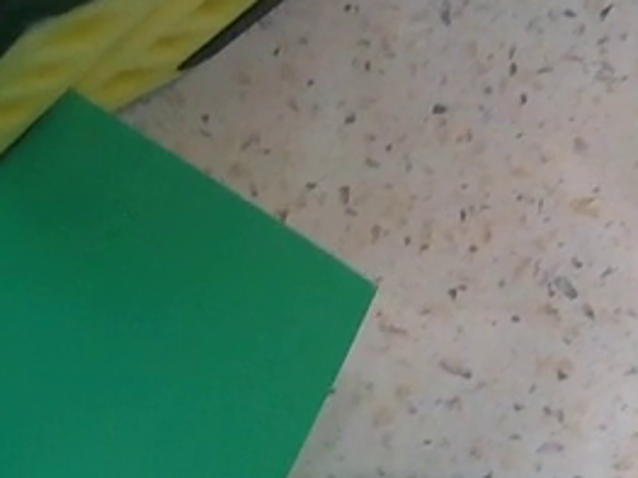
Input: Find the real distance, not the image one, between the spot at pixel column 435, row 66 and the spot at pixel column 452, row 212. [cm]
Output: ~3.1 cm
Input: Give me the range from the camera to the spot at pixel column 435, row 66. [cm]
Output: ~19.5 cm
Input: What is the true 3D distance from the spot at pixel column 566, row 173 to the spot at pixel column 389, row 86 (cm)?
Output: ~4.0 cm
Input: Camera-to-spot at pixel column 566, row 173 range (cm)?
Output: ~18.7 cm
